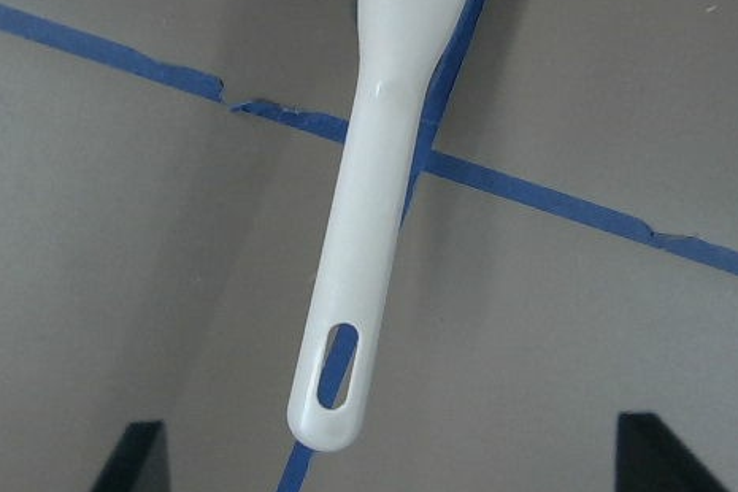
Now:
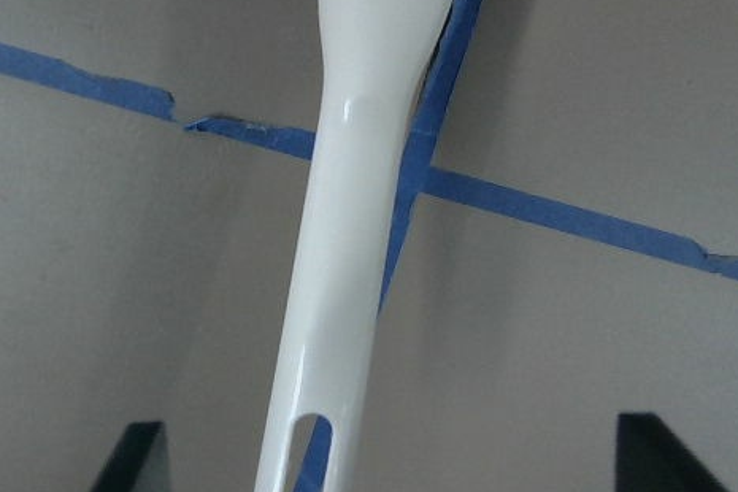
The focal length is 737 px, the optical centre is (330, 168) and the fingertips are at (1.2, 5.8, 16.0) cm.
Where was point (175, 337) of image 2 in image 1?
[210, 286]
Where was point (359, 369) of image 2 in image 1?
[381, 290]
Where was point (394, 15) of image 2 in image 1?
[419, 19]
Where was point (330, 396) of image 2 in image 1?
[358, 311]
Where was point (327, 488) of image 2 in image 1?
[354, 380]
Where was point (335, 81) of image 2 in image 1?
[369, 67]
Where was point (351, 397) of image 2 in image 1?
[374, 312]
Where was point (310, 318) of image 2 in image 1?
[344, 251]
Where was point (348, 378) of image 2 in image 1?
[372, 299]
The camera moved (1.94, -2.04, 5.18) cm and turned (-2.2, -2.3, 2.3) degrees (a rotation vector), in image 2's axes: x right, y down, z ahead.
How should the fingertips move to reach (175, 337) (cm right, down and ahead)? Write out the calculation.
In image 1: (210, 286)
Lens distortion: small
With the camera's turn undone = (210, 286) rotated by (2.2, 2.3, -2.3) degrees = (245, 261)
Shift in y = 261 - 337 = -76 px
Pixels from centre = 261 - 168 = 93 px
Depth = (focal length · move down - pixels from centre · move ahead) / shift = (737 · (-2.04) - 93 · 5.18) / (-76) = (-1503.48 - 481.74) / (-76) = -1985.22 / (-76) = 26.1 cm
Right of the camera = (x - centre x) · depth / focal length = (175 - 330) · 26.1 / 737 = -5.5 cm
Down from the camera = (y - centre y) · depth / focal length = (337 - 168) · 26.1 / 737 = 6.0 cm
Offset = (right, down, depth) - fingertips = (-5.5, 6.0, 26.1) - (1.2, 5.8, 16.0) = (-6.7, 0.2, 10.1) cm
Is that point where the fingertips would close? no
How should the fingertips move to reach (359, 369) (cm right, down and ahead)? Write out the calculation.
In image 1: (381, 290)
Lens distortion: small
With the camera's turn undone = (381, 290) rotated by (2.2, 2.3, -2.3) degrees = (415, 259)
Shift in y = 259 - 369 = -110 px
Pixels from centre = 259 - 168 = 91 px
Depth = (focal length · move down - pixels from centre · move ahead) / shift = (737 · (-2.04) - 91 · 5.18) / (-110) = (-1503.48 - 471.38) / (-110) = -1974.86 / (-110) = 18.0 cm
Right of the camera = (x - centre x) · depth / focal length = (359 - 330) · 18.0 / 737 = 0.7 cm
Down from the camera = (y - centre y) · depth / focal length = (369 - 168) · 18.0 / 737 = 4.9 cm
Offset = (right, down, depth) - fingertips = (0.7, 4.9, 18.0) - (1.2, 5.8, 16.0) = (-0.5, -0.9, 2.0) cm
Is that point where the fingertips would close? no
